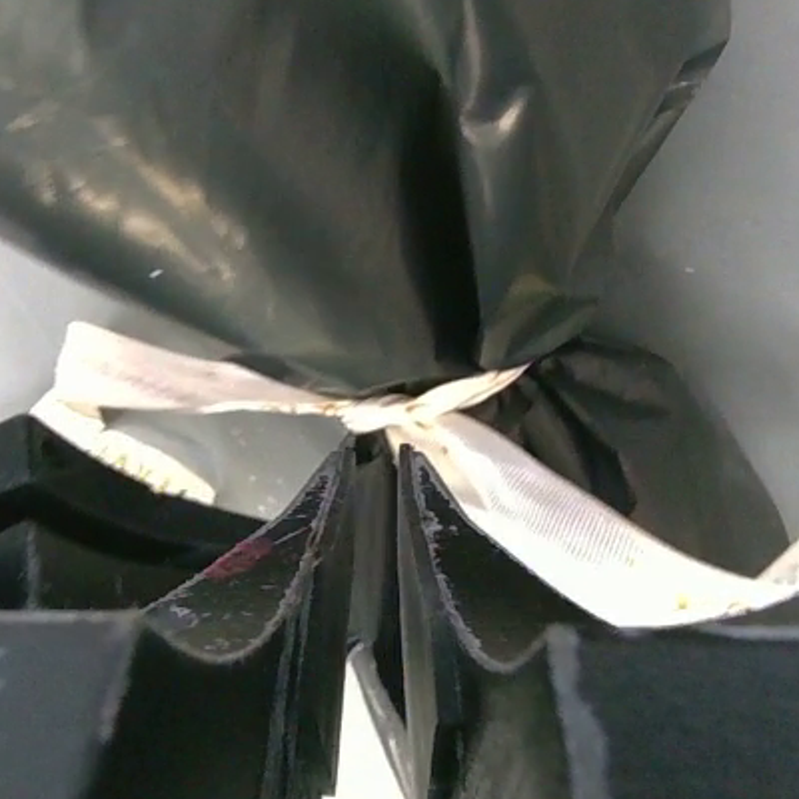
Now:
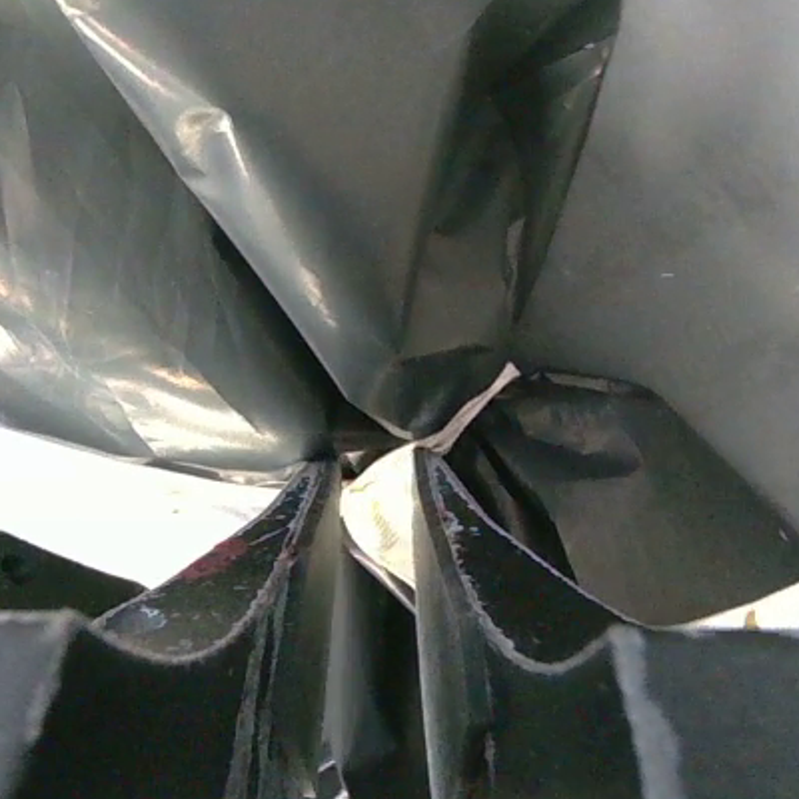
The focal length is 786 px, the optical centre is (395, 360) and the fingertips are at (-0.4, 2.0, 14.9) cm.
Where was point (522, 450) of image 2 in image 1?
[576, 391]
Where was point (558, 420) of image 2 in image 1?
[604, 372]
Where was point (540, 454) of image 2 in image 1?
[590, 396]
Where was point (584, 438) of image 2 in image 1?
[625, 388]
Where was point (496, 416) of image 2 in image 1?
[554, 364]
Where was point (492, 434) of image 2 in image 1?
[551, 377]
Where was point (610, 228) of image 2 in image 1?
[647, 226]
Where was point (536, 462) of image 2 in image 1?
[588, 402]
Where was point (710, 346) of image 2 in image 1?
[720, 330]
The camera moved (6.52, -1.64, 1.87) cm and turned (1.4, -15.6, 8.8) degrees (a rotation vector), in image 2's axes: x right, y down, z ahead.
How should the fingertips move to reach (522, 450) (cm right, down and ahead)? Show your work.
Same point in image 1: (576, 391)
Lens distortion: small
Without the rotation = (576, 391) rotated by (-1.4, 15.6, -8.8) degrees = (827, 366)
Parallax in x = 827 - 522 = 305 px
Pixels from centre = 827 - 395 = 432 px
Depth = (focal length * move right - pixels from centre * move ahead) / parallax = (786 * 6.52 - 432 * 1.87) / 305 = (5124.72 - 807.84) / 305 = 4316.88 / 305 = 14.2 cm
Right of the camera = (x - centre x) * depth / focal length = (522 - 395) * 14.2 / 786 = 2.3 cm
Down from the camera = (y - centre y) * depth / focal length = (450 - 360) * 14.2 / 786 = 1.6 cm
Offset = (right, down, depth) - fingertips = (2.3, 1.6, 14.2) - (-0.4, 2.0, 14.9) = (2.7, -0.4, -0.7) cm
Between the fingers? maybe
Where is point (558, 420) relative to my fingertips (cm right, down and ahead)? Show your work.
Same point in image 1: (604, 372)
Lens distortion: small
Without the rotation = (604, 372) rotated by (-1.4, 15.6, -8.8) degrees = (858, 340)
Parallax in x = 858 - 558 = 300 px
Pixels from centre = 858 - 395 = 463 px
Depth = (focal length * move right - pixels from centre * move ahead) / parallax = (786 * 6.52 - 463 * 1.87) / 300 = (5124.72 - 865.81) / 300 = 4258.91 / 300 = 14.2 cm
Right of the camera = (x - centre x) * depth / focal length = (558 - 395) * 14.2 / 786 = 2.9 cm
Down from the camera = (y - centre y) * depth / focal length = (420 - 360) * 14.2 / 786 = 1.1 cm
Offset = (right, down, depth) - fingertips = (2.9, 1.1, 14.2) - (-0.4, 2.0, 14.9) = (3.3, -0.9, -0.7) cm
Between the fingers? maybe
